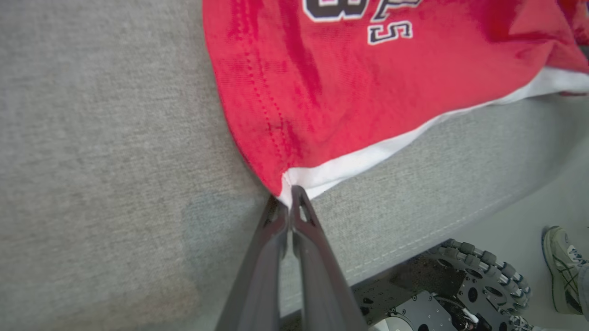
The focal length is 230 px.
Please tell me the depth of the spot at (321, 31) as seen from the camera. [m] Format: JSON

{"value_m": 0.097}

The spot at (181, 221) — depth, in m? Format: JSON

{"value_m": 0.093}

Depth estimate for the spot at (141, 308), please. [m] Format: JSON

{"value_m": 0.089}

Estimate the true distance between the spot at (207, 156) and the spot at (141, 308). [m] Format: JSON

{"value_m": 0.067}

